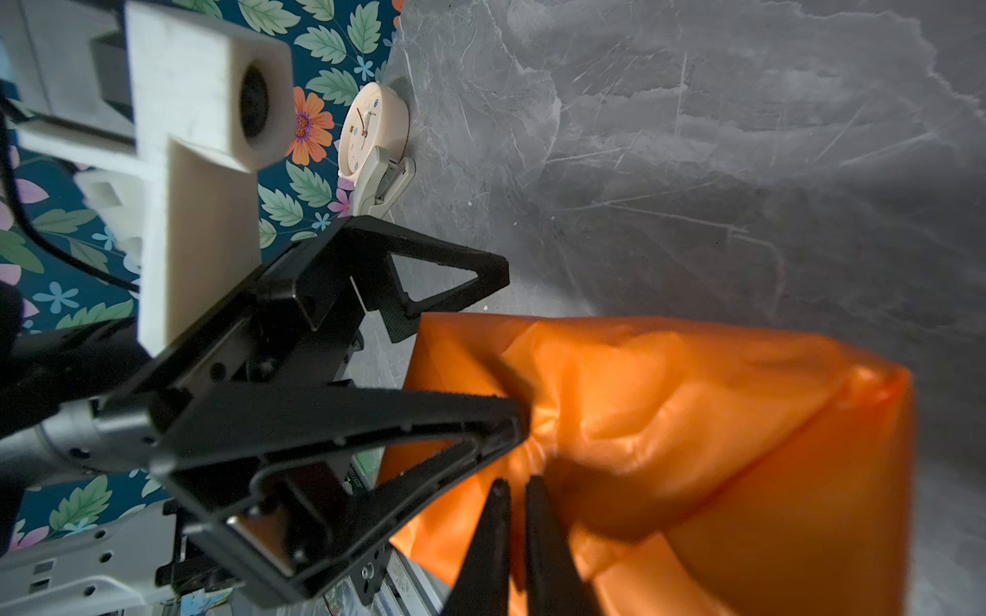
Input: Along the gripper's own up/down axis, how far is the cream clock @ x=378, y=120 from the gripper's pointing line?
Output: up by 8.4 cm
Input: Operator check: the cream clock left or right of TCP?
Output: left
Input: How much reach is still needed along the approach axis to get level with the cream clock?
Output: about 39.6 cm
